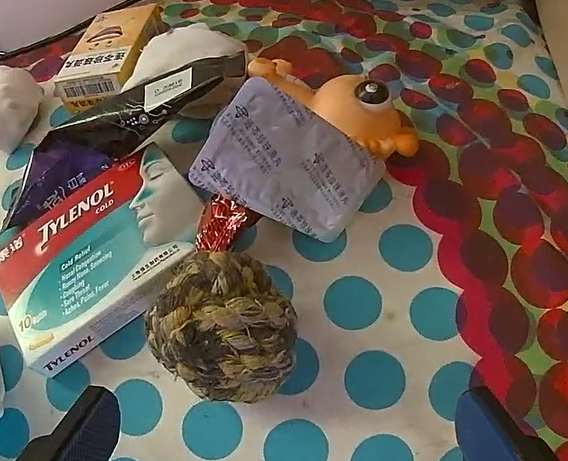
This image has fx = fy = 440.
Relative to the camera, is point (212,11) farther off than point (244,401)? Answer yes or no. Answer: yes
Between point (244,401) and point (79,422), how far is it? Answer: 7.0cm
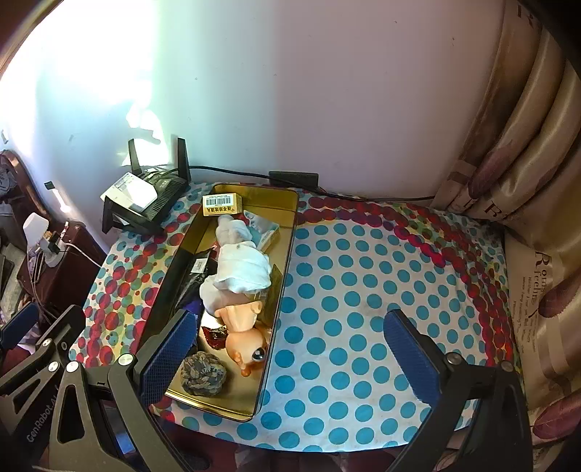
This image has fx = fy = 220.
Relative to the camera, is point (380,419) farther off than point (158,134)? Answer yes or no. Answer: no
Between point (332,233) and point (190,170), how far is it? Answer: 33.4cm
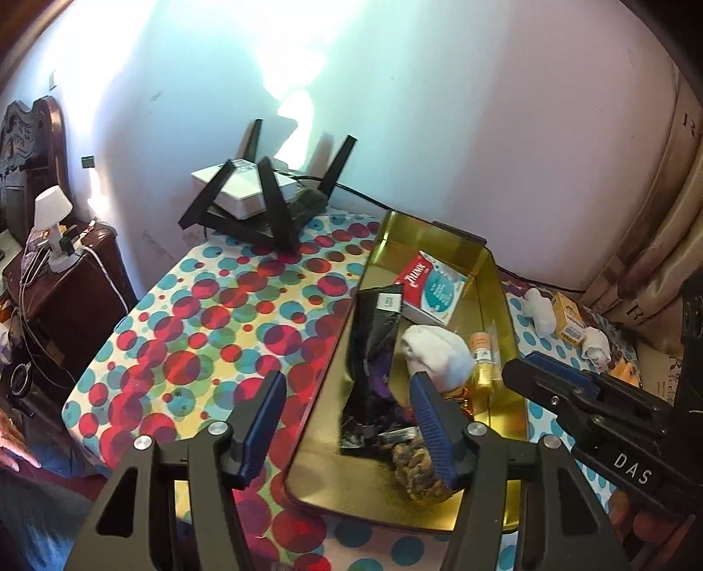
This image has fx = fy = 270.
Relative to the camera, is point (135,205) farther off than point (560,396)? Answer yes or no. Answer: yes
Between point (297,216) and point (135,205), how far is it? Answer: 54.3cm
